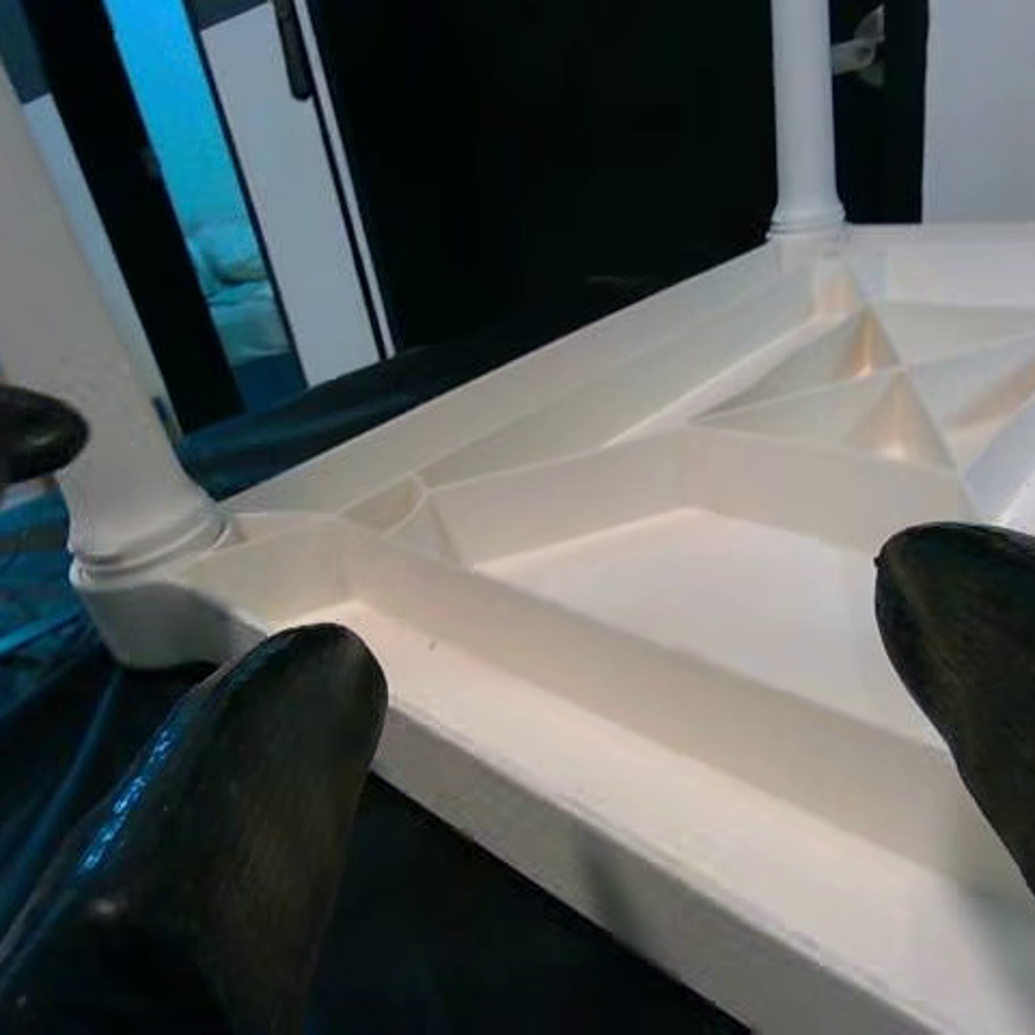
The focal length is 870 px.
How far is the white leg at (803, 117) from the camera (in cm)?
52.8
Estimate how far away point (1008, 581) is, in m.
0.08
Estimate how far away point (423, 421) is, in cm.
33.2
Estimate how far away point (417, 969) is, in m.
0.17
